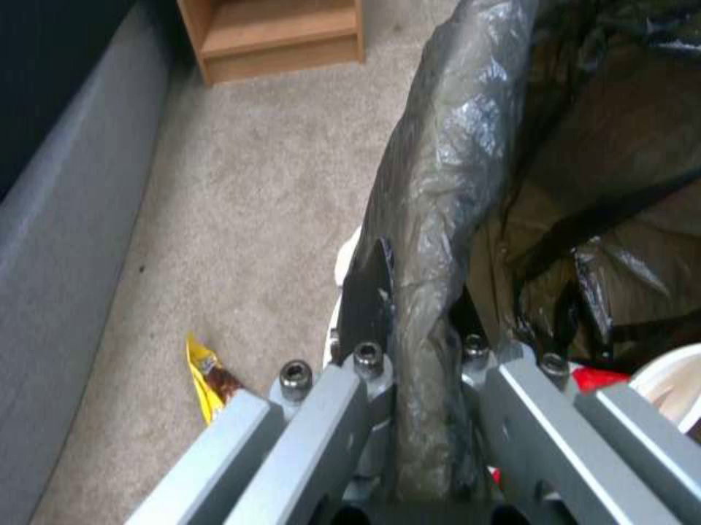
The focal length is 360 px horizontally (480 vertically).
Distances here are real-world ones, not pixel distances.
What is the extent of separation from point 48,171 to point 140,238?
0.188 m

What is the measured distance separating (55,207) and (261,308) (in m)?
0.288

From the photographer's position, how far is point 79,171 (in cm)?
51.7

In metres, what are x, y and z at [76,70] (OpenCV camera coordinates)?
(-0.403, -0.216, 0.525)

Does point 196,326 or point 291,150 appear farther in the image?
point 291,150

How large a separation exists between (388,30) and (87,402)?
861 mm

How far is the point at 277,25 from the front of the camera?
0.836m

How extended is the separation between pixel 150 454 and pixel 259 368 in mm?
160

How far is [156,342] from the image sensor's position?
54.1cm

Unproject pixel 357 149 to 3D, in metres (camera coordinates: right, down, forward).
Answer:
(0.017, -0.169, 0.698)

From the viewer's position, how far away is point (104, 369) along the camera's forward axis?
0.532 m

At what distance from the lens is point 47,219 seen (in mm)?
458

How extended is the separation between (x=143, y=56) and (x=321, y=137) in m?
0.382

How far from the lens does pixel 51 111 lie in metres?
0.485

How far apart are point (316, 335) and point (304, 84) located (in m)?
0.508

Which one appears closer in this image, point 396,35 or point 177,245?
point 177,245

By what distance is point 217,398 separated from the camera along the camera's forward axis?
458 millimetres

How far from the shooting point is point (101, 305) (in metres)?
0.557

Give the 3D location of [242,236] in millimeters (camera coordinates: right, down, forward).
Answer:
(-184, -36, 618)

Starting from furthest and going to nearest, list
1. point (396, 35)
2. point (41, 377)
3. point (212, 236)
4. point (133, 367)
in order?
1. point (396, 35)
2. point (212, 236)
3. point (133, 367)
4. point (41, 377)

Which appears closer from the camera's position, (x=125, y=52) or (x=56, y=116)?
(x=56, y=116)

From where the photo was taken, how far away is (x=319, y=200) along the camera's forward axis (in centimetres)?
63.8

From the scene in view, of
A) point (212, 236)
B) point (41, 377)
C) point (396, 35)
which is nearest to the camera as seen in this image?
point (41, 377)
